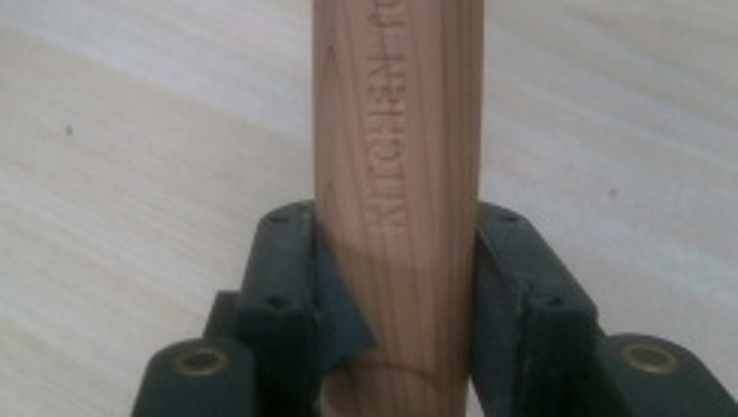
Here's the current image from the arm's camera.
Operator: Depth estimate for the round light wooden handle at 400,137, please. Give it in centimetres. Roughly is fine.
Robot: Approximately 9 centimetres
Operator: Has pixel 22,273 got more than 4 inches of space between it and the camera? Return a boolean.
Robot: True
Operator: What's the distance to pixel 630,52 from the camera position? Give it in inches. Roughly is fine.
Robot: Approximately 7 inches
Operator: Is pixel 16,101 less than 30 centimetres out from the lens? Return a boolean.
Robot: True
